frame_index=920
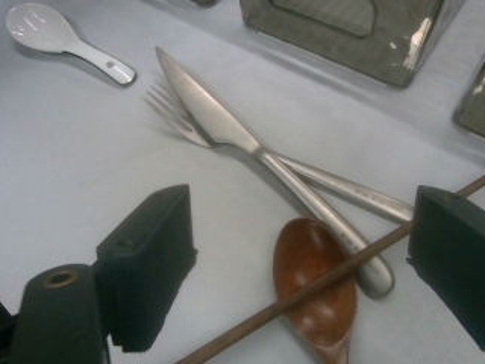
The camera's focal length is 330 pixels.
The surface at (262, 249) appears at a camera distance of 19.4 centimetres.
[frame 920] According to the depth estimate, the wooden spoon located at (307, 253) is 17.1 centimetres from the camera.
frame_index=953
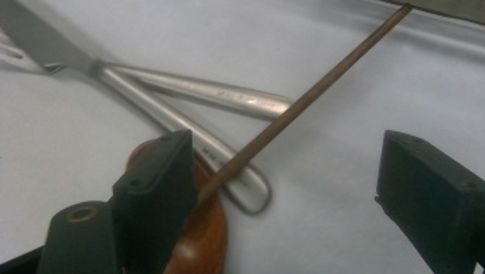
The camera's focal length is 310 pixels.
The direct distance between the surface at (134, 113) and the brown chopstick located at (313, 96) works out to 9.4 centimetres.
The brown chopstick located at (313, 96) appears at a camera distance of 15.2 centimetres.
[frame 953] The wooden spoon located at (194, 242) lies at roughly 13.0 centimetres from the camera.
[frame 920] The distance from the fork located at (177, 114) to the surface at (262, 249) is 12.2 centimetres.
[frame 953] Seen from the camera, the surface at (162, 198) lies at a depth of 7.4 centimetres.
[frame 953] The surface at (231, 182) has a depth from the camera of 14.3 centimetres.
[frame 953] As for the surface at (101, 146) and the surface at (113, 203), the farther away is the surface at (101, 146).
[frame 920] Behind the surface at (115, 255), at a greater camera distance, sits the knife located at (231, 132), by 15.3 centimetres.
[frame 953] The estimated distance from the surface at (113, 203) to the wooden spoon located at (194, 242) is 6.8 centimetres.
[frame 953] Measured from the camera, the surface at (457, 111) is 14.2 centimetres away.
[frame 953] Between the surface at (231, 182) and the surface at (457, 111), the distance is 11.4 centimetres.
